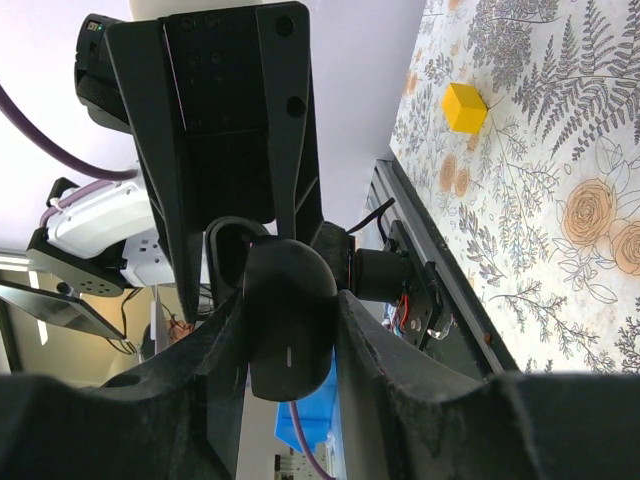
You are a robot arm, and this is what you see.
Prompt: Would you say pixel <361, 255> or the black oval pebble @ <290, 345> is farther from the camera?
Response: Pixel <361, 255>

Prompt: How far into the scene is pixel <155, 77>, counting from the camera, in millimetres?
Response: 170 mm

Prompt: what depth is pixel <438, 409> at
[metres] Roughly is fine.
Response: 0.04 m

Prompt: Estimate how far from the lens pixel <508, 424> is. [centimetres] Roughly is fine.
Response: 4 cm

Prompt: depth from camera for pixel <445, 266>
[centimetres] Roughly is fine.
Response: 44 cm

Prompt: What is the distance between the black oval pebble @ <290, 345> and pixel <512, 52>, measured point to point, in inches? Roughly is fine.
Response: 14 in

